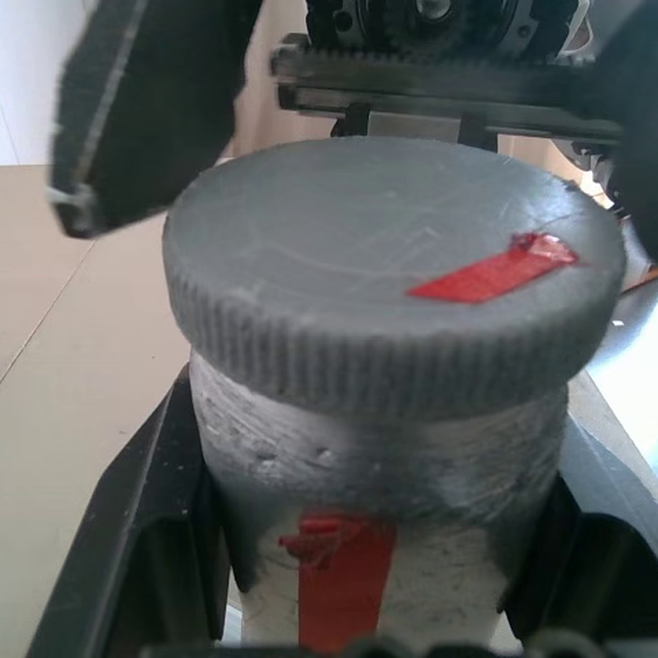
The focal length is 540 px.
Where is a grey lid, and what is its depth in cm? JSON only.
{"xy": [354, 346], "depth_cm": 5.1}
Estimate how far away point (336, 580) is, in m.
0.06
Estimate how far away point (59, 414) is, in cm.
32.2
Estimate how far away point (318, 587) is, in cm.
6.4
